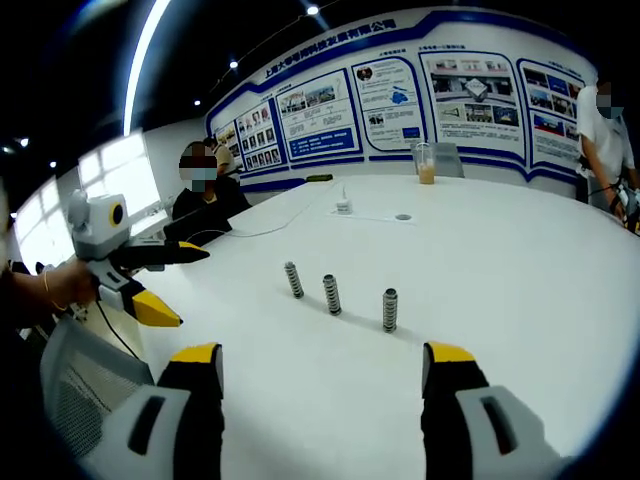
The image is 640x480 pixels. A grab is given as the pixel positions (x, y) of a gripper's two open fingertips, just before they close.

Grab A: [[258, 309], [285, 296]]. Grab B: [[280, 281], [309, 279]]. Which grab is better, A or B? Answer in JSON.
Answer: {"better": "B", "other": "misses"}

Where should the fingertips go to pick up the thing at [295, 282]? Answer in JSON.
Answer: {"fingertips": [[282, 287], [305, 275]]}

